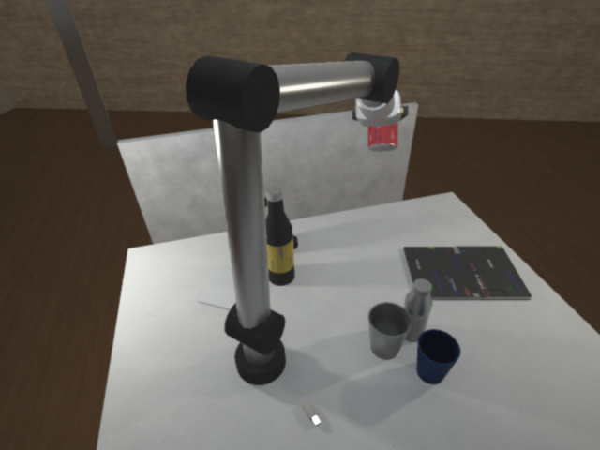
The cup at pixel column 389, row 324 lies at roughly 70.2 cm from the camera.
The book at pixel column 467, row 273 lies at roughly 83.1 cm from the camera.
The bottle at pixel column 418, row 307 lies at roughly 65.3 cm from the camera.
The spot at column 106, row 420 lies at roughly 61.3 cm from the camera.
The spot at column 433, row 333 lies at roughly 64.2 cm from the camera.
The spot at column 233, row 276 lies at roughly 53.5 cm from the camera.
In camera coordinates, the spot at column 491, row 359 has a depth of 67.8 cm.
